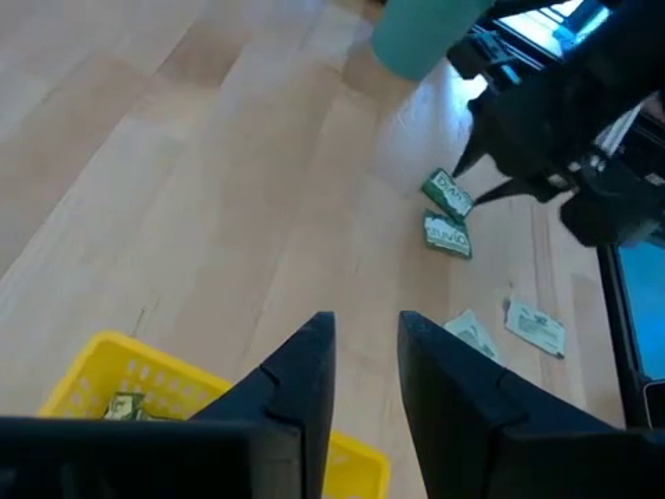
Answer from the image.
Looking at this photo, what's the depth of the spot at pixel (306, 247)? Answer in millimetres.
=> 331 millimetres
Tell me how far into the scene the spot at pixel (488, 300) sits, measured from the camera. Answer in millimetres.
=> 387 millimetres
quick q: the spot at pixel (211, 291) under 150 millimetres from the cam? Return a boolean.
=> False
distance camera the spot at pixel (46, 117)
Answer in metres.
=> 0.288 metres
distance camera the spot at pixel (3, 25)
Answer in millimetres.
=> 308 millimetres
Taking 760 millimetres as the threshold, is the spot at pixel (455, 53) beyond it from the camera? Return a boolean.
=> False
